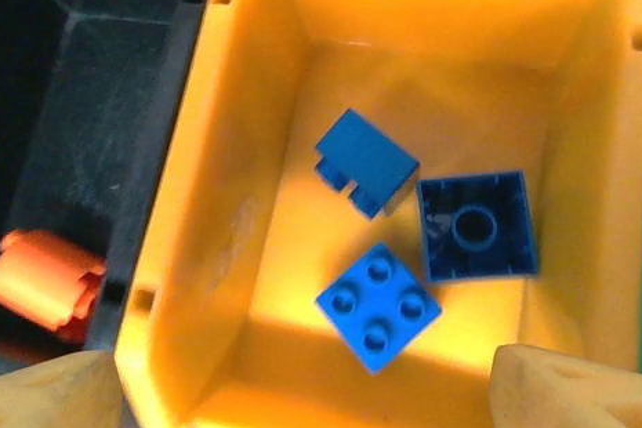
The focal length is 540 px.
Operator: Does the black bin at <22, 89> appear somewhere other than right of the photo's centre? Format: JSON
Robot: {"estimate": "yes"}
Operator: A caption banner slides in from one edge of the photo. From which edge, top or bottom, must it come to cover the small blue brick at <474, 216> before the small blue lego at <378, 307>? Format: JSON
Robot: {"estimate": "top"}
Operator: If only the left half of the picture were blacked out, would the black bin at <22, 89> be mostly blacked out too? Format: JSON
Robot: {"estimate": "yes"}
